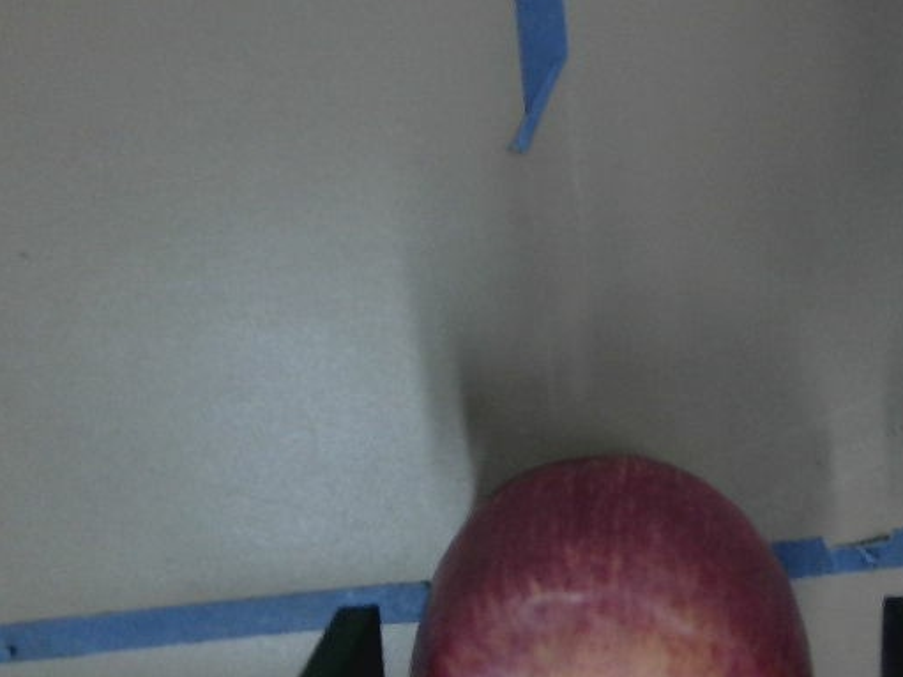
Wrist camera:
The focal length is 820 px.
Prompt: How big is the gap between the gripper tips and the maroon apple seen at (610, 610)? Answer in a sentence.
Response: The separation between the fingertips and the maroon apple seen at (610, 610) measures 1.2 in.

